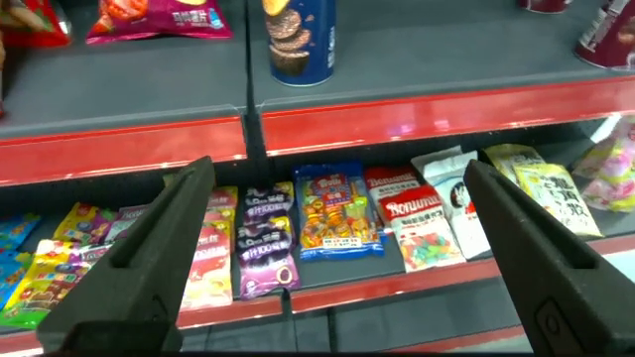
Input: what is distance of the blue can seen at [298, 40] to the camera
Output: ~27.3 centimeters
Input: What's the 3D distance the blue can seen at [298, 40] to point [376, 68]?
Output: ~9.0 centimeters
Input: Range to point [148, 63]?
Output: ~34.3 centimeters
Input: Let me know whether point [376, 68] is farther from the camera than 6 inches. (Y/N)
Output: Y
